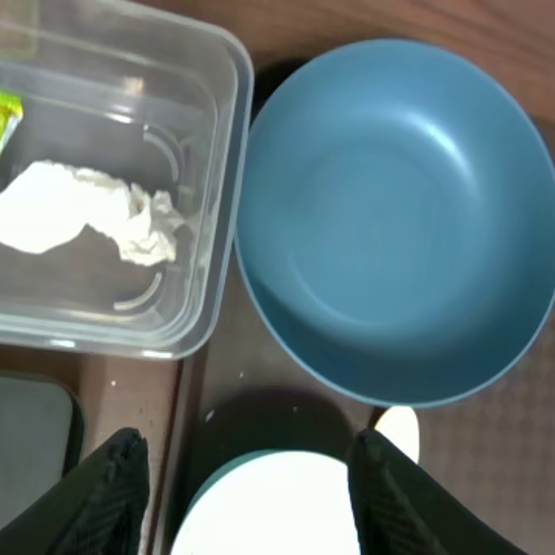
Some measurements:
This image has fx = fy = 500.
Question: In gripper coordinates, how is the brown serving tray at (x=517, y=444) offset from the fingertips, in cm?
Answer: right 18.5 cm, down 17.8 cm, forward 18.3 cm

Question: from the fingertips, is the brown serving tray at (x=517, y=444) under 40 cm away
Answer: yes

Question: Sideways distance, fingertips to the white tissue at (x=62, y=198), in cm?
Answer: left 9.1 cm

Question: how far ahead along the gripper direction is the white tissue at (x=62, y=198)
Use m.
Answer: 0.171 m

